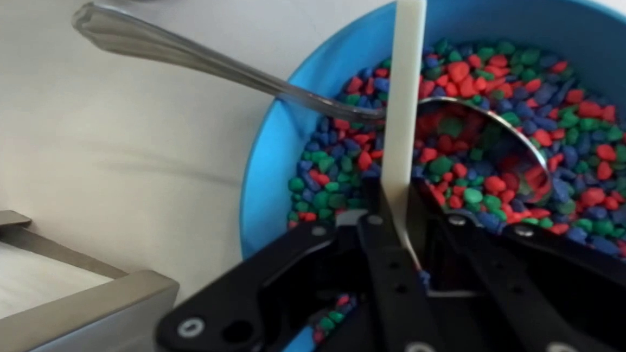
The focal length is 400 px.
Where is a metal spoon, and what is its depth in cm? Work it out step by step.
Position in the image: (202, 60)
Opposite edges: (73, 15), (360, 123)
Size in pixels = √((360 - 73)² + (123 - 15)²) = 307 px
True size ≈ 11.1 cm
Distance from the camera = focal length × true size / size in pixels = 400 × 11.1 / 307 = 14.5 cm
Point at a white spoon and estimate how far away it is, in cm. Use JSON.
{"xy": [404, 90], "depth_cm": 14.5}
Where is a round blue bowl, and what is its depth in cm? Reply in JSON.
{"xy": [267, 186], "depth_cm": 17.0}
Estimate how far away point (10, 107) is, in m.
0.273
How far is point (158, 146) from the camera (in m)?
0.247
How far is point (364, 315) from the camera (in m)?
0.089
